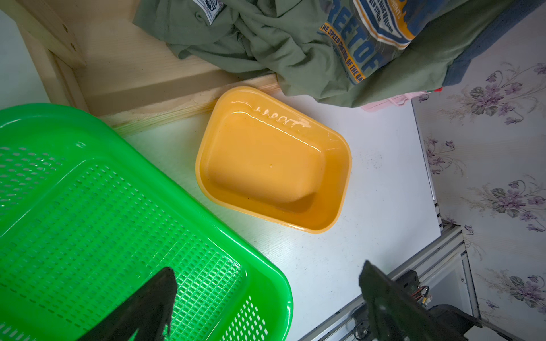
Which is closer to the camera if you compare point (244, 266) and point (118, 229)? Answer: point (118, 229)
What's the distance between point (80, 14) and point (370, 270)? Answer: roughly 421 millimeters
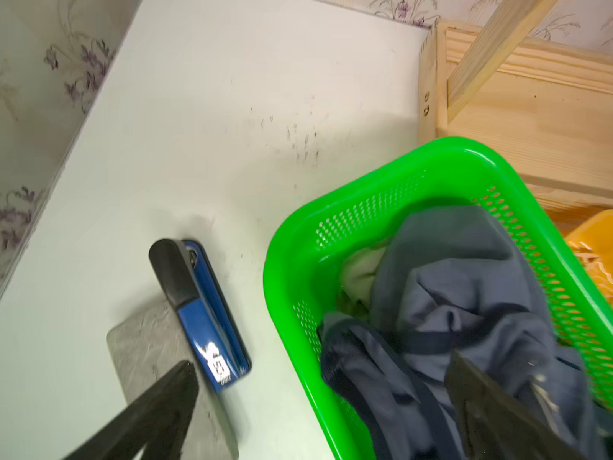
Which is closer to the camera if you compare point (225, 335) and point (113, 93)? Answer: point (225, 335)
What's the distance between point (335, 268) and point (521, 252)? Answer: roughly 187 millimeters
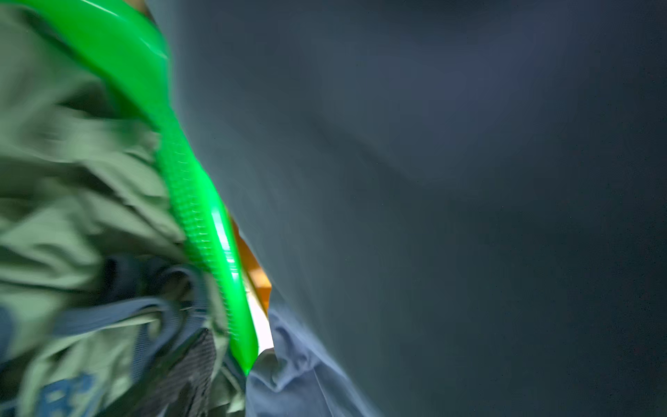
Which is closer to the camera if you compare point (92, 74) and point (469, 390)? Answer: point (469, 390)
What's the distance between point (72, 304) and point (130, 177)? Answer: roughly 99 millimeters
